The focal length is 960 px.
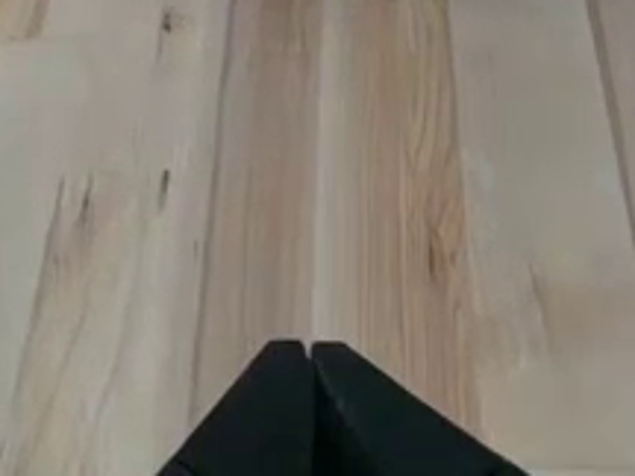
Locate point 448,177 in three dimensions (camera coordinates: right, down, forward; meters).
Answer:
(0.038, -0.018, 0.289)

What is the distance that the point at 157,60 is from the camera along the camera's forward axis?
33.9 cm

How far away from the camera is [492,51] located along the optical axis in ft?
1.032

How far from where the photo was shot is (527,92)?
11.92 inches

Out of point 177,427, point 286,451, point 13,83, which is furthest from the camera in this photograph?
point 13,83

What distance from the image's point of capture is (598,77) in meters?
0.301

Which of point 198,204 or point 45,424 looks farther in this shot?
point 198,204

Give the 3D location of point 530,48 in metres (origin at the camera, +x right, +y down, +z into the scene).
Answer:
(0.067, -0.061, 0.313)

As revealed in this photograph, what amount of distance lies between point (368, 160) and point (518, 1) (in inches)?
3.17

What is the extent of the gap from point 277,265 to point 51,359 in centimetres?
7.2

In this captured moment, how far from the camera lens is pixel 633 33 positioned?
30.8cm

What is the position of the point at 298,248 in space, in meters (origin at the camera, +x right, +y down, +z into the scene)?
(-0.007, 0.003, 0.283)

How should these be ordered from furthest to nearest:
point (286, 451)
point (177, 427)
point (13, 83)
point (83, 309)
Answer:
point (13, 83)
point (83, 309)
point (177, 427)
point (286, 451)

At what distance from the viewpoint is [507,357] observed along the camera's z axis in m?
0.254

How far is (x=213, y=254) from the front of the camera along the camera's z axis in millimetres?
287

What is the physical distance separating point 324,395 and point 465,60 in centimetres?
24.1

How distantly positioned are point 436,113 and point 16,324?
146mm

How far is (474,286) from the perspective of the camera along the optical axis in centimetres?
26.7

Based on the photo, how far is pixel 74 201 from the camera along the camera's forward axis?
1.012 feet

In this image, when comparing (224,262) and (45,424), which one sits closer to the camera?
(45,424)

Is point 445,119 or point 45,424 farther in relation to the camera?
point 445,119

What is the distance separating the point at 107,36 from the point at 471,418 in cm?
20.0

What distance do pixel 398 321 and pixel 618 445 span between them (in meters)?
0.063
